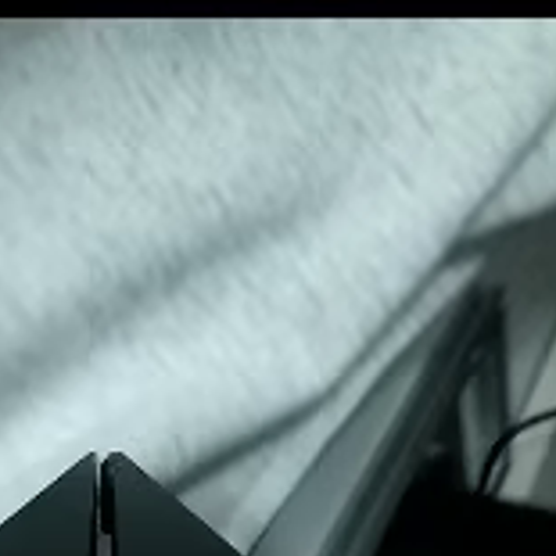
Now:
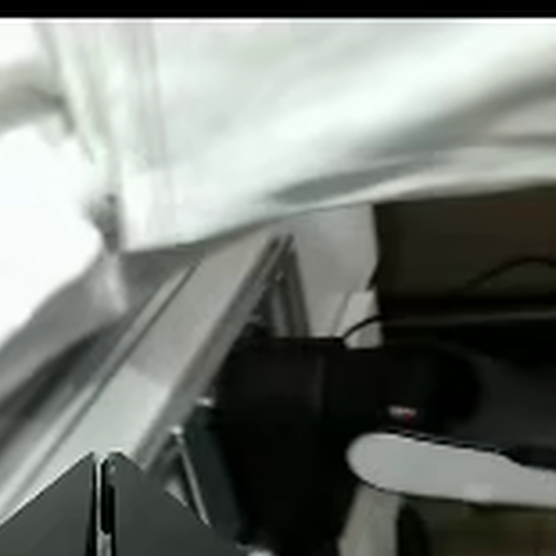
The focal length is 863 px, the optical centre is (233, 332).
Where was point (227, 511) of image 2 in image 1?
out of view
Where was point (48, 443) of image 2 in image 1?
out of view
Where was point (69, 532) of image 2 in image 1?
on the gripper
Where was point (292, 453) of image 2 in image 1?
out of view
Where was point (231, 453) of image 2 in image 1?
out of view
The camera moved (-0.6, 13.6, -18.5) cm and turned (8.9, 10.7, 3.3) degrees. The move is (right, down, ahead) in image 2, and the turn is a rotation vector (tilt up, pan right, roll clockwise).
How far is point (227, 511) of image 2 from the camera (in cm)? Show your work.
In image 1: out of view, so can't triangulate
Depth by eye ≈ 48.3 cm
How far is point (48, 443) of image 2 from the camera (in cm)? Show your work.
In image 1: out of view, so can't triangulate
Depth by eye ≈ 36.1 cm
